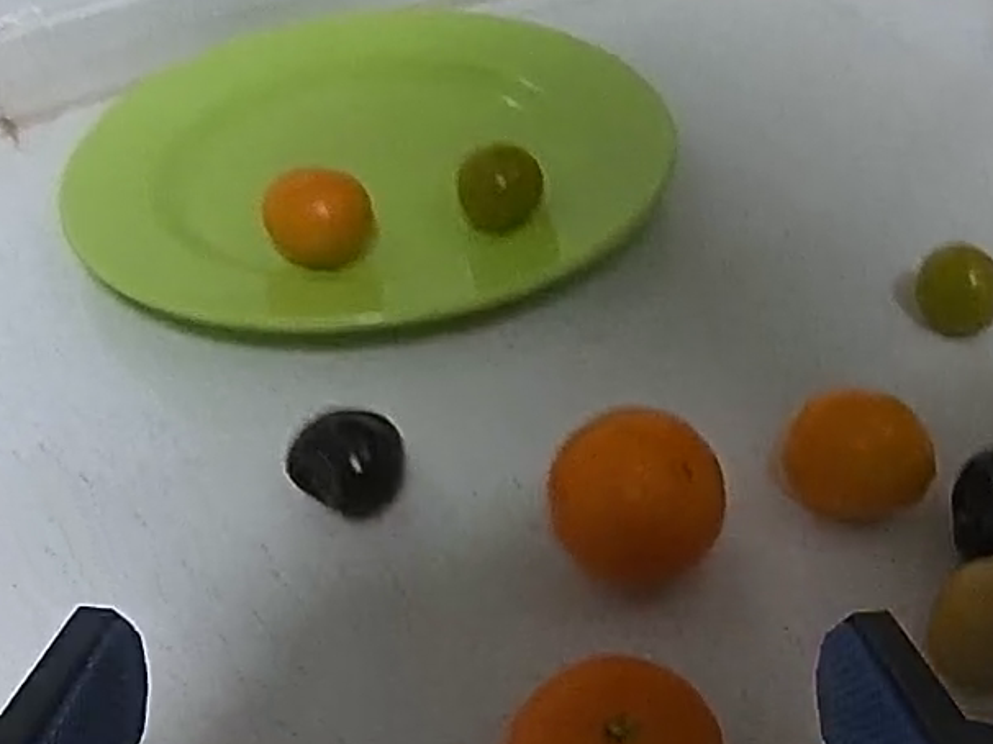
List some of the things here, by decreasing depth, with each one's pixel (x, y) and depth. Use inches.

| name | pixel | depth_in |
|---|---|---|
| green plate | [159, 200] | 13.4 |
| green round fruit | [500, 187] | 12.3 |
| black round fruit | [351, 462] | 9.1 |
| yellow-brown round fruit | [851, 456] | 8.7 |

